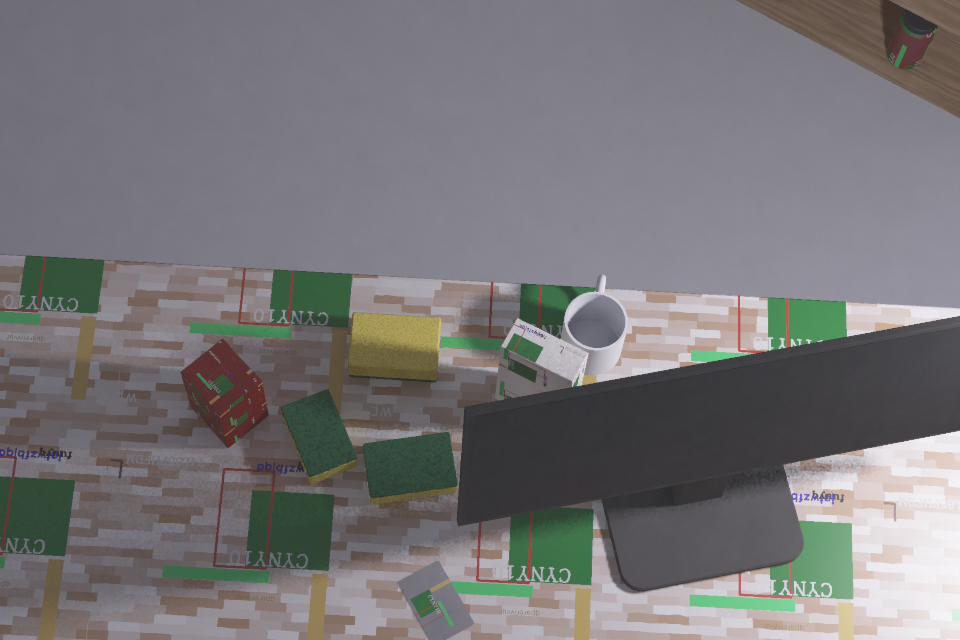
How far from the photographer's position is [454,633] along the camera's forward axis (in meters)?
2.252

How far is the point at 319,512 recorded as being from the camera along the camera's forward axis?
7.555 feet

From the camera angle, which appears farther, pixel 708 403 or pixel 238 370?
pixel 238 370

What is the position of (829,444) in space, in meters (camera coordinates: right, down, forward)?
(0.383, 0.137, 2.170)

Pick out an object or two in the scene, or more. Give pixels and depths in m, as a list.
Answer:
- box [536,363]: 2.195 m

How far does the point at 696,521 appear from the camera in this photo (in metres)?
2.302

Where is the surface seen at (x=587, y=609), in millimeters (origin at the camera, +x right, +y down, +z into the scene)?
(123, 332, 2268)

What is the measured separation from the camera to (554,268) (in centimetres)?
331.3

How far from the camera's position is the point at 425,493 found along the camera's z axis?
2.299 m

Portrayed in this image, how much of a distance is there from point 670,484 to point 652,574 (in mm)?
142

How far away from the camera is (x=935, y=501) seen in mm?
2331

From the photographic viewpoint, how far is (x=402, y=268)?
330.4 cm

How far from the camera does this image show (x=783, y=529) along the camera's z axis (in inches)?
90.62

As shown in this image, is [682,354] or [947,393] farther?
[682,354]

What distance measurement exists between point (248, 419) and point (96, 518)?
0.209 metres

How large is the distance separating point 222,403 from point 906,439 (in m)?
0.769

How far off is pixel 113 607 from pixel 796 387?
82.8 cm

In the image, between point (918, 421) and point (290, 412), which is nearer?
point (918, 421)
